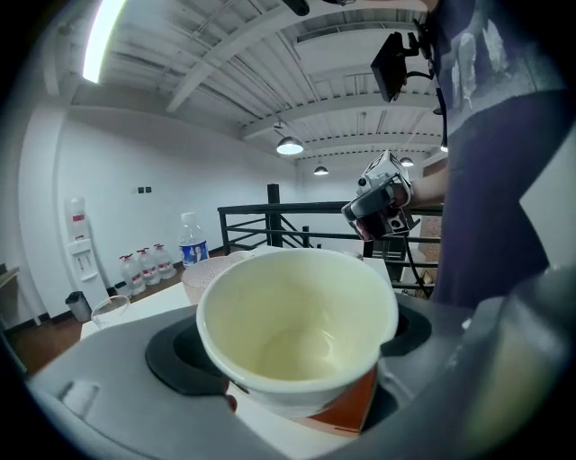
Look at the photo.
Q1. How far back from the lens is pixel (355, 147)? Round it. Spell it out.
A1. Four hundred twenty-eight centimetres.

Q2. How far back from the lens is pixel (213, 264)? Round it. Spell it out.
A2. Fifteen centimetres.

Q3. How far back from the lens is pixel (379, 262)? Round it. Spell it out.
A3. Forty-six centimetres.

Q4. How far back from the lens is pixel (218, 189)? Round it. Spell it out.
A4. Two hundred fifty-nine centimetres.

